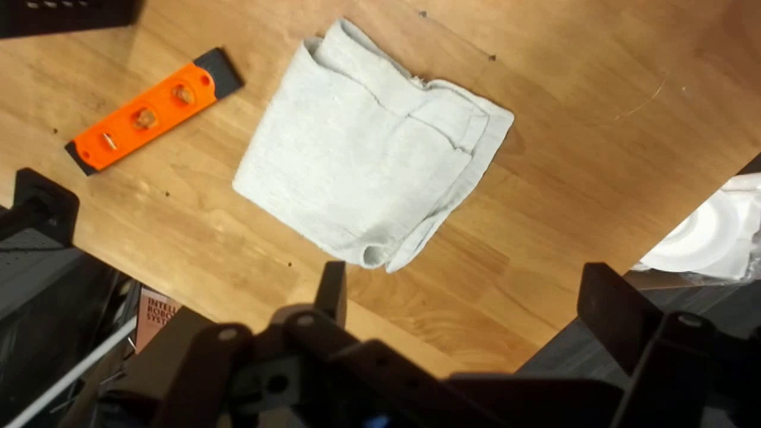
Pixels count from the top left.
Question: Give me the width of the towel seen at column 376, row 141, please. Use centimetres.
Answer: Roughly 20.2 centimetres.

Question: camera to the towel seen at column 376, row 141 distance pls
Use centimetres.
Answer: Somewhere near 41.2 centimetres.

